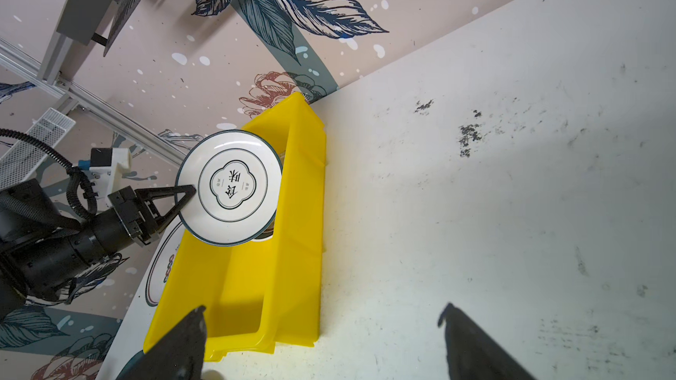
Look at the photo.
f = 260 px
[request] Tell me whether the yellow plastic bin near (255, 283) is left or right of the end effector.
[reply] Left
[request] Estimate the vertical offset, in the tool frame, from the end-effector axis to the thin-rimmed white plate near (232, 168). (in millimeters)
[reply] Down 111mm
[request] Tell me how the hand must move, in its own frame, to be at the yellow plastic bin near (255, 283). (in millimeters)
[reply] Left 109mm, down 251mm and forward 239mm
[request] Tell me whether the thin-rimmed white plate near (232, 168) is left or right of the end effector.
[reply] Left
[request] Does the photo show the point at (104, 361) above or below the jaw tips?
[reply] Below
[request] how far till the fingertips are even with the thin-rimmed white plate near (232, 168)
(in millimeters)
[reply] Approximately 346mm
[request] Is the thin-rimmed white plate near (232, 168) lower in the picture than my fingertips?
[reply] No
